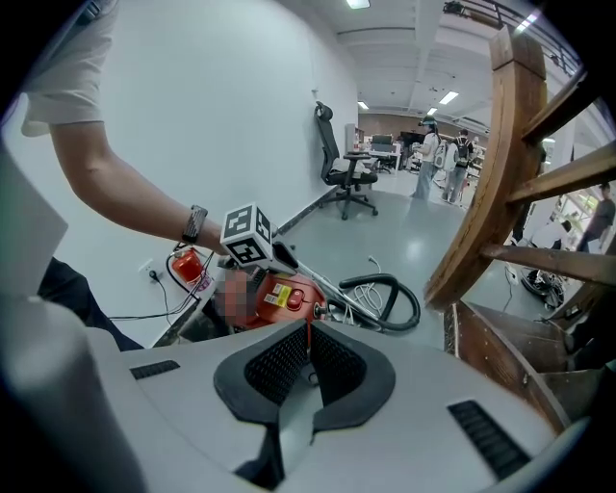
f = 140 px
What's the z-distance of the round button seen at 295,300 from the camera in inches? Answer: 13.6 inches
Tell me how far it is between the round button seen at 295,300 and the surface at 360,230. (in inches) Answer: 44.9 inches
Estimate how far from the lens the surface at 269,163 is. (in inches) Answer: 36.6 inches
